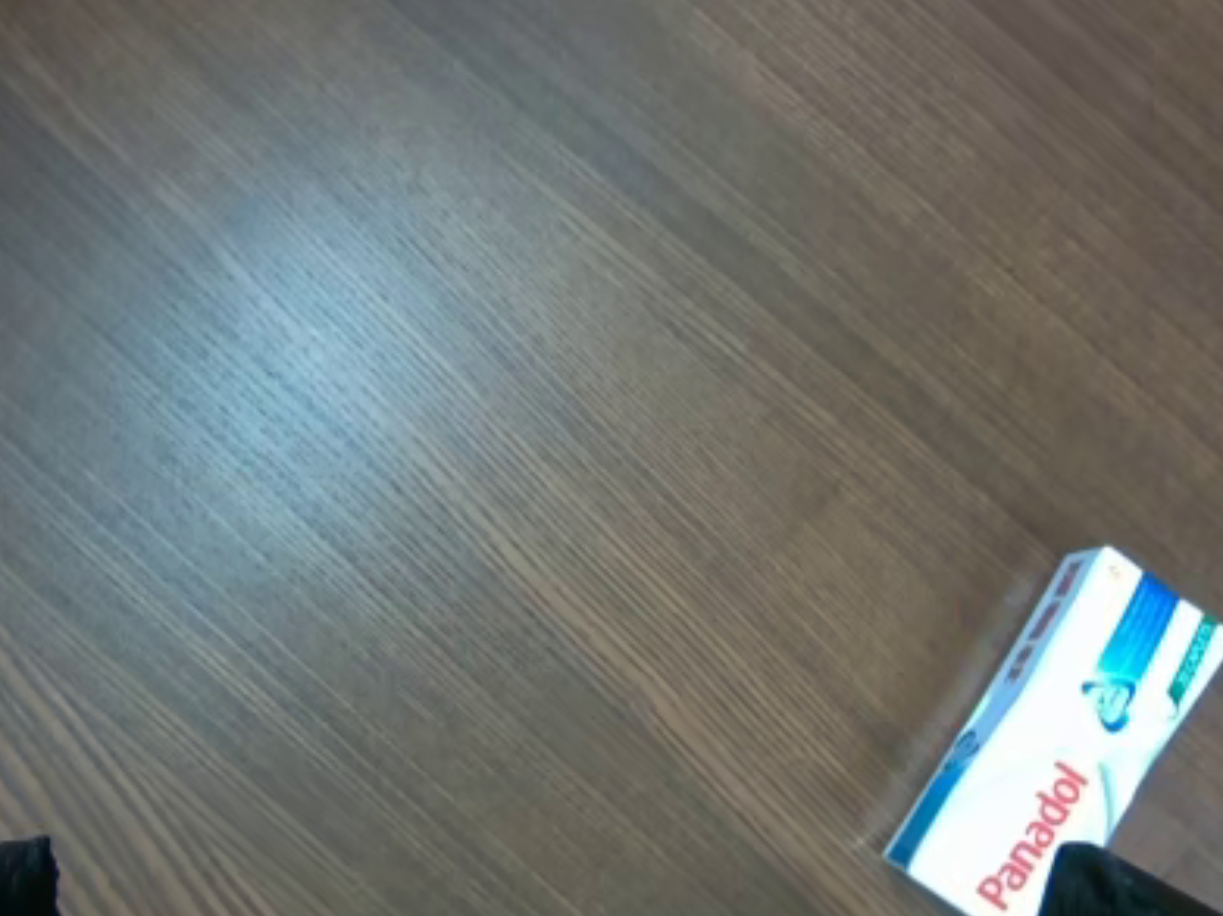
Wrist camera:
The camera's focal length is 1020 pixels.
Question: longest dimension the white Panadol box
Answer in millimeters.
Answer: 119

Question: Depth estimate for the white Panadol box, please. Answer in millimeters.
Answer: 309

